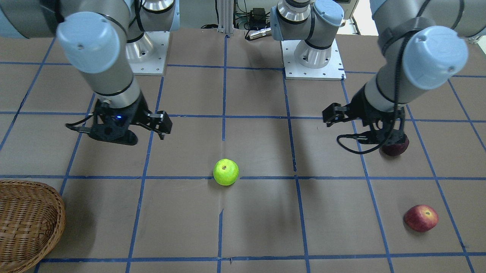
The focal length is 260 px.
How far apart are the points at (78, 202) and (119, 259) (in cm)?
22.6
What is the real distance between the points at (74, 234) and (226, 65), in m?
0.787
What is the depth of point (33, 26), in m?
0.430
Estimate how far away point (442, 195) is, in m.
0.861
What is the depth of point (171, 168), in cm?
86.0
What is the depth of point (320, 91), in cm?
105.0
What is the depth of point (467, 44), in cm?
35.3
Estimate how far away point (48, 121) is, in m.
0.931
